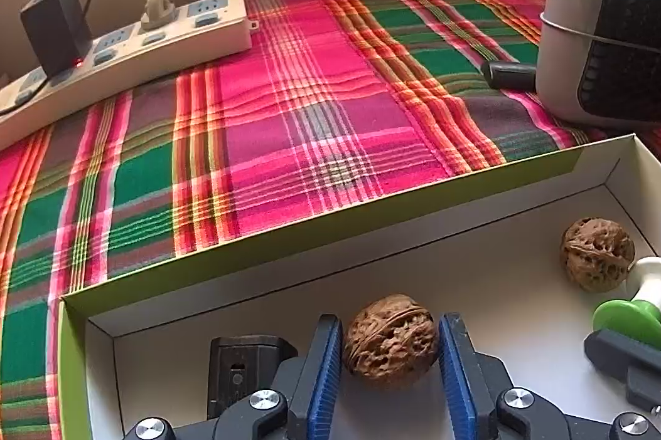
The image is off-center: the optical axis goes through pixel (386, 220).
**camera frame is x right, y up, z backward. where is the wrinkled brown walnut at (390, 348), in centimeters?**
(0.0, -3.4, -10.5)

